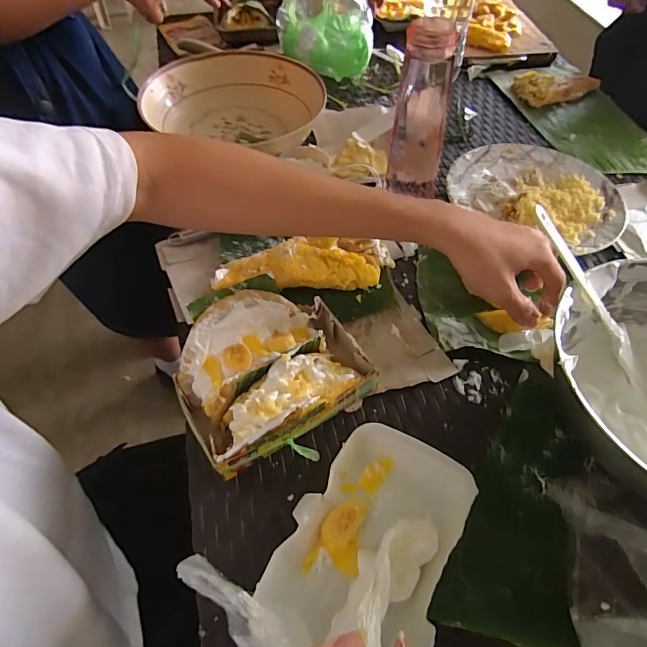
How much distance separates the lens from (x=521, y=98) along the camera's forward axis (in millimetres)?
731

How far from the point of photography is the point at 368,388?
381 millimetres

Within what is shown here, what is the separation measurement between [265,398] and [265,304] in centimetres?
8.9

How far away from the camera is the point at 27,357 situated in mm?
1291

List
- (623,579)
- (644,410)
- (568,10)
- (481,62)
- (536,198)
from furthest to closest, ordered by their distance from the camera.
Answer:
(568,10) → (481,62) → (536,198) → (644,410) → (623,579)

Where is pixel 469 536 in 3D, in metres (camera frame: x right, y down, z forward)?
(0.116, 0.169, 0.321)

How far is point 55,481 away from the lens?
1.288 ft

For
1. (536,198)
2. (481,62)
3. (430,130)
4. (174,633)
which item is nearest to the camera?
(174,633)

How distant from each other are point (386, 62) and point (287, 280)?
0.580 metres

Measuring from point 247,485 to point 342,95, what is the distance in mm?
668

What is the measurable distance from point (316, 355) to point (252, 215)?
12.9 centimetres

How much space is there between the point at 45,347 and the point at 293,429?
1.257 meters

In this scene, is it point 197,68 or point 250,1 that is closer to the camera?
point 197,68

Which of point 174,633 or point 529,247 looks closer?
point 529,247

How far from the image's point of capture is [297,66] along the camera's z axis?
66.8 centimetres

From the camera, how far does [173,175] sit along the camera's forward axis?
0.337 m

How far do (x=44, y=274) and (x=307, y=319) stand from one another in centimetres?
21.0

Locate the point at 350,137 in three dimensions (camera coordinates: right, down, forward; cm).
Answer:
(4.1, -27.4, 64.7)

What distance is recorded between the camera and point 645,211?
1.832 feet

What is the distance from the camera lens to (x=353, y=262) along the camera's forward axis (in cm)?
47.4

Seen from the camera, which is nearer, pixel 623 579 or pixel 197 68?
pixel 623 579

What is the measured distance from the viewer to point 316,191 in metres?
0.350

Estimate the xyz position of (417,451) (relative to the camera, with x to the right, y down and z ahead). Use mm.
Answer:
(79, 107, 345)
